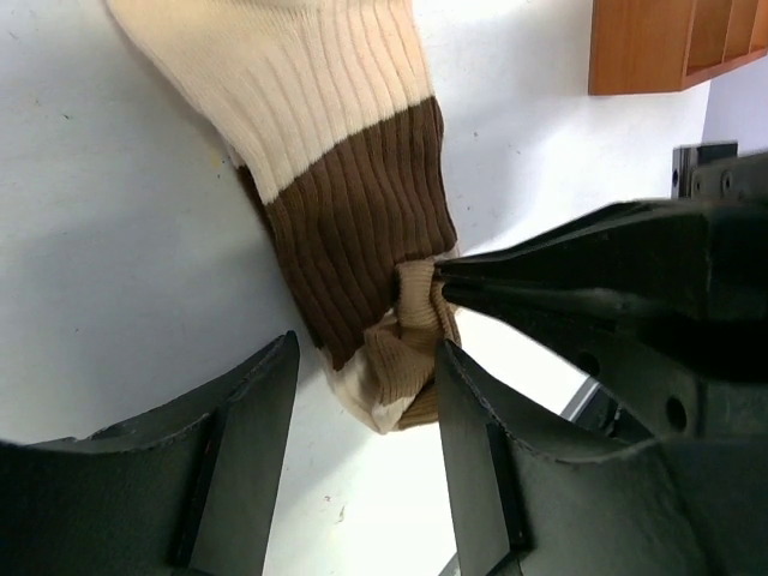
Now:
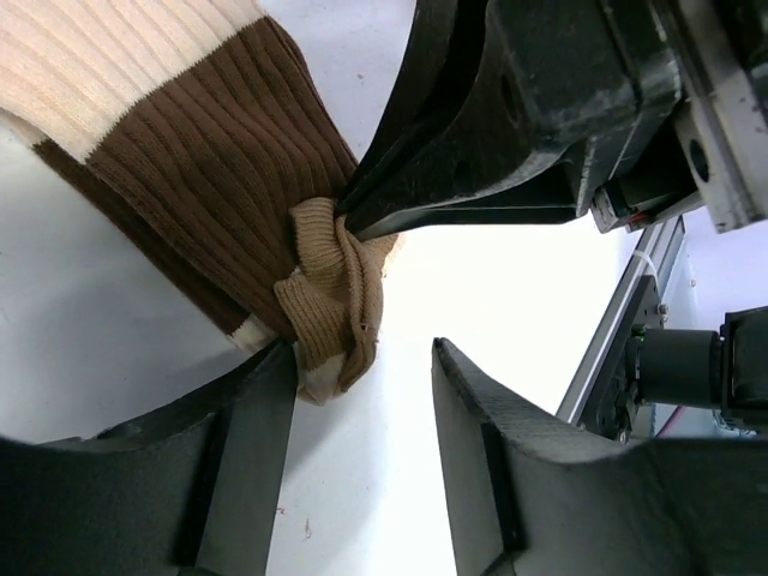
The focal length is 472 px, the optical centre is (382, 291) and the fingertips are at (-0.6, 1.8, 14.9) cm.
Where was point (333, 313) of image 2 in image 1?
[415, 364]
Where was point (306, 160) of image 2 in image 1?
[414, 219]
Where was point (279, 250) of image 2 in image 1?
[375, 295]
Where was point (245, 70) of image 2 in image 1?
[401, 138]
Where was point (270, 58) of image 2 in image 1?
[422, 131]
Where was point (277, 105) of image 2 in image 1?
[410, 169]
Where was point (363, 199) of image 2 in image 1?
[470, 288]
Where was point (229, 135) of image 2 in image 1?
[366, 192]
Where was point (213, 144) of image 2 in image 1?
[351, 199]
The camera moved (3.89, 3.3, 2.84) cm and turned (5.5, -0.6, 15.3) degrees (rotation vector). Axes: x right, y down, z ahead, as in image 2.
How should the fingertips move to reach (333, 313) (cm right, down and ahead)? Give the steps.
Same point in image 1: (415, 364)
Lens distortion: small
Corrected for the turn = (415, 364) rotated by (-5.5, 0.6, -15.3) degrees = (445, 398)
Shift in x = 445 − 333 = 112 px
Pixels from centre = 445 − 382 = 63 px
Depth = (focal length × move right − pixels from centre × move ahead) / shift = (472 × 3.89 − 63 × 2.84) / 112 = (1836.08 − 178.92) / 112 = 1657.16 / 112 = 14.8 cm
Right of the camera = (x − centre x) × depth / focal length = (333 − 382) × 14.8 / 472 = -1.5 cm
Down from the camera = (y − centre y) × depth / focal length = (313 − 291) × 14.8 / 472 = 0.7 cm
Offset = (right, down, depth) − fingertips = (-1.5, 0.7, 14.8) − (-0.6, 1.8, 14.9) = (-0.9, -1.1, -0.1) cm
Would closing now pinch that exact spot? maybe
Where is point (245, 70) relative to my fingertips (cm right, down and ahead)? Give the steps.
Same point in image 1: (401, 138)
Lens distortion: small
Corrected for the turn = (401, 138) rotated by (-5.5, 0.6, -15.3) degrees = (371, 186)
Shift in x = 371 − 245 = 126 px
Pixels from centre = 371 − 382 = -11 px
Depth = (focal length × move right − pixels from centre × move ahead) / shift = (472 × 3.89 − (-11) × 2.84) / 126 = (1836.08 − (-31.24)) / 126 = 1867.32 / 126 = 14.8 cm
Right of the camera = (x − centre x) × depth / focal length = (245 − 382) × 14.8 / 472 = -4.3 cm
Down from the camera = (y − centre y) × depth / focal length = (70 − 291) × 14.8 / 472 = -6.9 cm
Offset = (right, down, depth) − fingertips = (-4.3, -6.9, 14.8) − (-0.6, 1.8, 14.9) = (-3.7, -8.7, -0.1) cm
Would closing now pinch that exact spot? no
